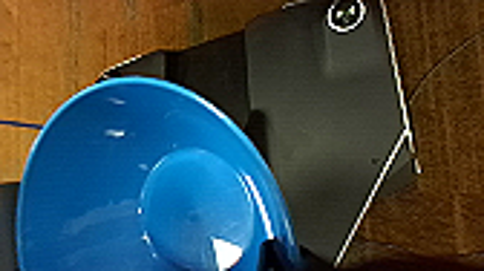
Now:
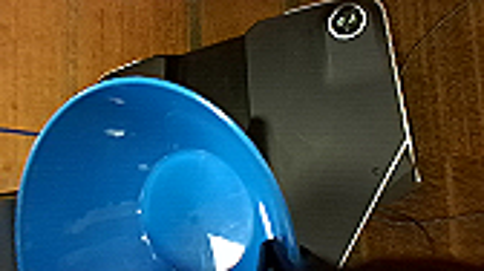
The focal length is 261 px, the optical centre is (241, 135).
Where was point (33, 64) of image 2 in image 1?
[33, 58]
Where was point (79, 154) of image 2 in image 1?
on the gripper
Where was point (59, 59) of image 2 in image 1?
[60, 55]
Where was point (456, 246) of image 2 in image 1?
out of view
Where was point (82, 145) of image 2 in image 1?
on the gripper
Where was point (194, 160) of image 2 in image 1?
moved
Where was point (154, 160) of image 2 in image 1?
moved
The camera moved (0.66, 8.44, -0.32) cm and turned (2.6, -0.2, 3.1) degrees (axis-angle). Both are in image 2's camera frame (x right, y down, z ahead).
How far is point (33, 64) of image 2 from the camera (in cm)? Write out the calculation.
Same point in image 1: (33, 58)
Lens distortion: small
With the camera's turn undone = (33, 58) rotated by (-2.6, 0.2, -3.1) degrees = (33, 82)
Shift in y = 82 − 64 = 18 px
Pixels from centre = 82 − 135 = -53 px
Depth = (focal length × move down − pixels from centre × move ahead) / shift = (261 × 8.44 − (-53) × (-0.32)) / 18 = (2202.84 − 16.96) / 18 = 2185.88 / 18 = 121.4 cm
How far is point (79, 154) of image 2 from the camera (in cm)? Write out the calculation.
Same point in image 1: it moves with the camera, so can't triangulate
Depth ≈ 15.7 cm
